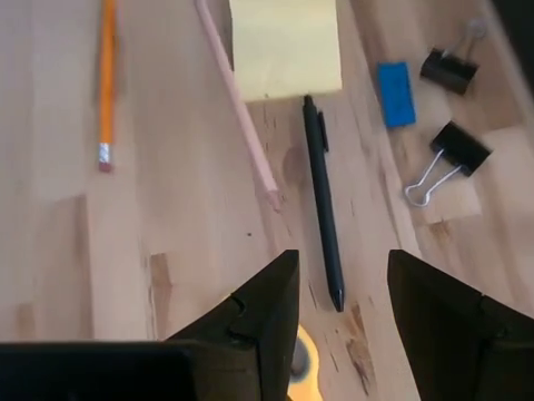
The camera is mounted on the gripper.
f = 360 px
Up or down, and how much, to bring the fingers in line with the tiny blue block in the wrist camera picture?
Up by 38 millimeters
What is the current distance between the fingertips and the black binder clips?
147 millimeters
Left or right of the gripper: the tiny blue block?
Right
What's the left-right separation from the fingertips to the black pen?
Left by 5 millimeters
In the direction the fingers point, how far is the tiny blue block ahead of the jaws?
155 millimeters
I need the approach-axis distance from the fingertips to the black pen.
115 millimeters
